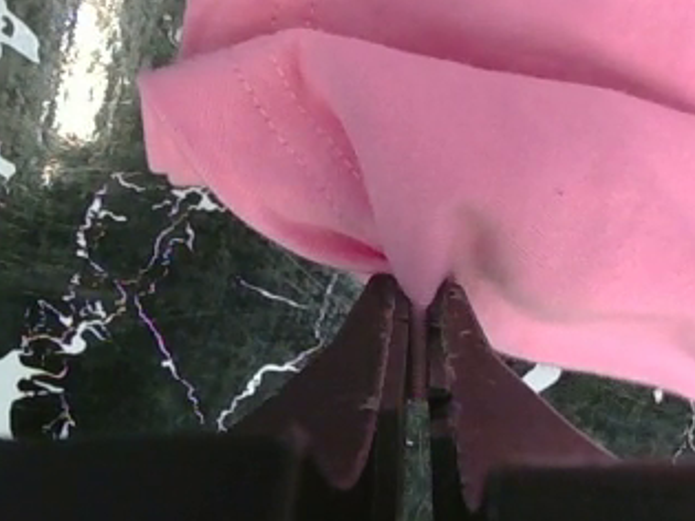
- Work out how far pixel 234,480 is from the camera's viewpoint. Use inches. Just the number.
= 1.4
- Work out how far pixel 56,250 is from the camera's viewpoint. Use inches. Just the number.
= 7.3
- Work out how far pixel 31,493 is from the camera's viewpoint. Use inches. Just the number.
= 1.4
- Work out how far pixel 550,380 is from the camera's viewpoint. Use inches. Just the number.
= 8.0
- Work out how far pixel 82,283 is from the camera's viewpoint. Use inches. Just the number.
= 7.4
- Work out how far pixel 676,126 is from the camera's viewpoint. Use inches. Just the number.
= 6.6
